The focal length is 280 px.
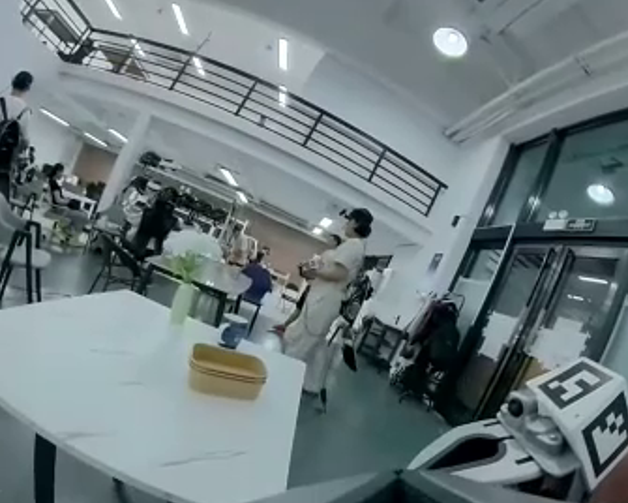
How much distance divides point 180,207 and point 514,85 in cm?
526.9

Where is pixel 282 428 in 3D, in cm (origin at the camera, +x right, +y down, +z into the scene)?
(-7.9, 33.4, 49.0)

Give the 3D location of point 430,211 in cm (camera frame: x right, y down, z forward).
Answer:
(201.6, -79.7, 489.6)

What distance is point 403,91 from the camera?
464.4 cm

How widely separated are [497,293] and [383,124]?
3425 mm

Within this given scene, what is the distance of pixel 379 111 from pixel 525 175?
2.613 metres

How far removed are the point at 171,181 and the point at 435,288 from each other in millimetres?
4707

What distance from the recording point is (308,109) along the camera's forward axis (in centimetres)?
479.8

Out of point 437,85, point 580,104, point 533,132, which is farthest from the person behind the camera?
point 437,85

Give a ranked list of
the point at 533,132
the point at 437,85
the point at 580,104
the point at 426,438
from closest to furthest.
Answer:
1. the point at 426,438
2. the point at 580,104
3. the point at 533,132
4. the point at 437,85

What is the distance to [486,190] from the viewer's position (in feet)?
13.012

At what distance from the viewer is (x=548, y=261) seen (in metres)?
2.335

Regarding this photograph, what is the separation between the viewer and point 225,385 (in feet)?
1.806

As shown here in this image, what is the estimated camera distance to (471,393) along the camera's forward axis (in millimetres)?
2532

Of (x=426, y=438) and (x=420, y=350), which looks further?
(x=420, y=350)

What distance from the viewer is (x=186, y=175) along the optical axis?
16.706 ft

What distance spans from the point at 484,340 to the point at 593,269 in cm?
145.0

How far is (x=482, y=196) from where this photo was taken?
396.1 centimetres

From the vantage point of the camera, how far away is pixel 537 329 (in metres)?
2.109

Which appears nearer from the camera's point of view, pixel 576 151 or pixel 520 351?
pixel 520 351

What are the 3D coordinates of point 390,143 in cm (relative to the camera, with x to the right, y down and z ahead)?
(122.2, -189.1, 483.9)

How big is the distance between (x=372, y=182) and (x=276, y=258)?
82.88 inches

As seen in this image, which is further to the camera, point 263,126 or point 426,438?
point 263,126
